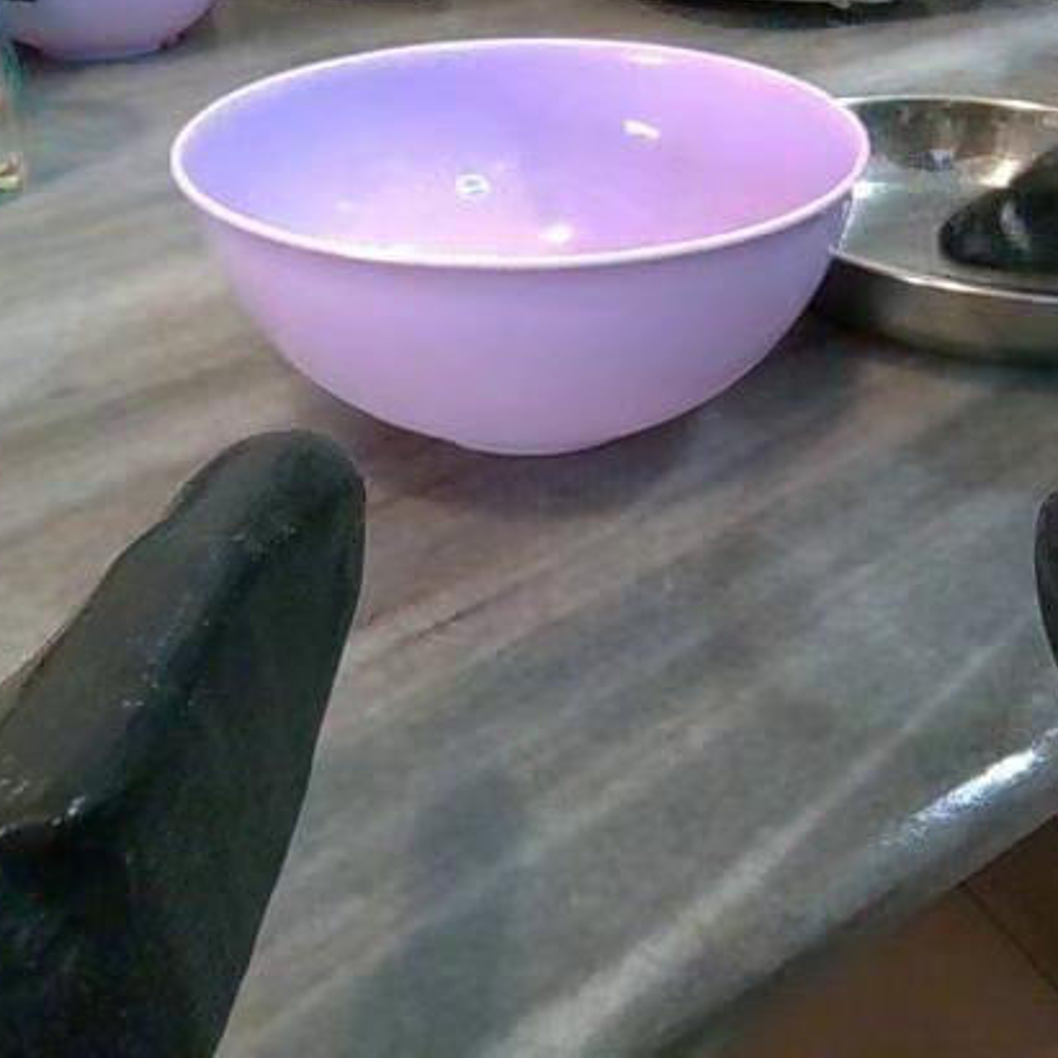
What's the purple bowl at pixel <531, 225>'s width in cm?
11.5
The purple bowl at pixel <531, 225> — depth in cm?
27.4
